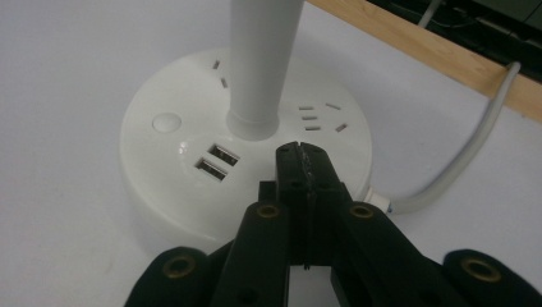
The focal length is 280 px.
Operator: Guess how far the stem located at [262, 63] is from the lens.
Robot: 9.0 cm
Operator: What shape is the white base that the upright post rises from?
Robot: Round, like a disc
Operator: what is distance of the round button located at [168, 120] to the camera
Robot: 12.3 cm
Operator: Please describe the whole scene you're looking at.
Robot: My black gripper is closed in front of a white device with a thick post, power outlet slots and two USB ports, standing on a pale surface. A light-coloured cord comes out of its right side and runs up over a strip of light wood. Beyond the wood, in the top right corner, there is a dark area.
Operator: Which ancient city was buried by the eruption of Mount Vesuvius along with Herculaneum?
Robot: Pompeii
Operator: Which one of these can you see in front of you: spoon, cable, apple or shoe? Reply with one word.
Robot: Cable
